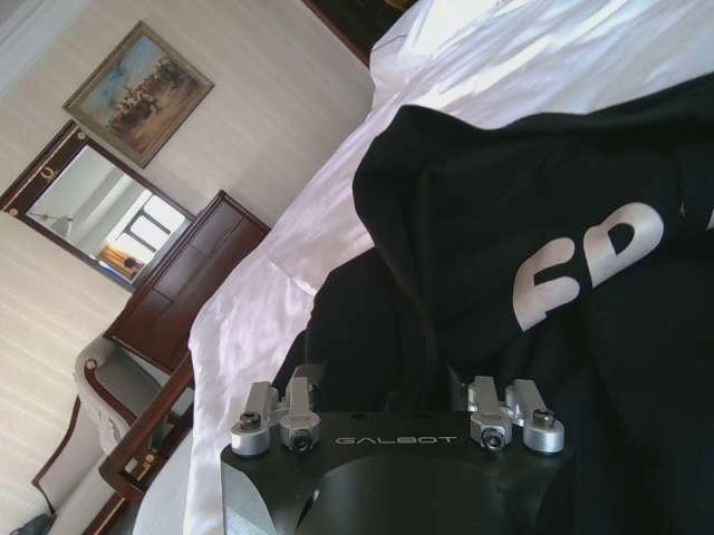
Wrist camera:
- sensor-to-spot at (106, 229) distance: 9.7 feet.
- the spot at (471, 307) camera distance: 0.7 feet.
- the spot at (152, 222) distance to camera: 10.0 feet.
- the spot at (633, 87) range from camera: 1.2 feet.
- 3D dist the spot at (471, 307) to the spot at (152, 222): 10.6 feet.
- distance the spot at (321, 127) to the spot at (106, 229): 5.6 feet.
